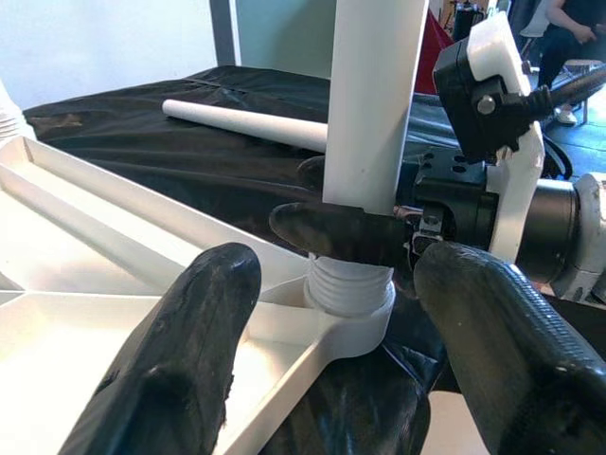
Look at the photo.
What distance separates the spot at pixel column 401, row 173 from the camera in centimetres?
19.6 cm.

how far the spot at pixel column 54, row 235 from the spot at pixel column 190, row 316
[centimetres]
31.3 cm.

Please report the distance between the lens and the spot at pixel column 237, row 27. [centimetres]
103.1 cm.

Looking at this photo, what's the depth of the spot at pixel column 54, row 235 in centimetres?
31.8 cm.

